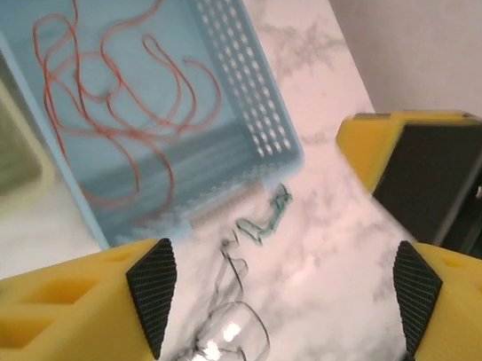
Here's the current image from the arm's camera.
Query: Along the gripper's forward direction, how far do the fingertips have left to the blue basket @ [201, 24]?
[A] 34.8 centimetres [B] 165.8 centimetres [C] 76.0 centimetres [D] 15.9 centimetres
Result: [A] 34.8 centimetres
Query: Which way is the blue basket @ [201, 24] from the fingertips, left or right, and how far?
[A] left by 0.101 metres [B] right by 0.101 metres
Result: [A] left by 0.101 metres
